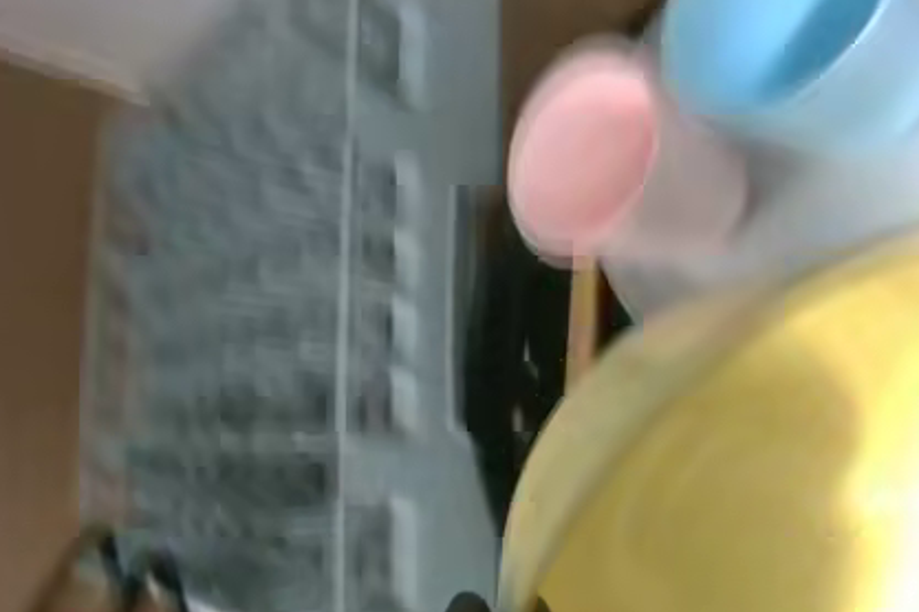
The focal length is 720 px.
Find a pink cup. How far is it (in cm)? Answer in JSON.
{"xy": [626, 179], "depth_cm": 28.5}
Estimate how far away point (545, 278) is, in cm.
42.0
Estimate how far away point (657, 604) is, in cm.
12.3
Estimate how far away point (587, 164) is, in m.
0.296
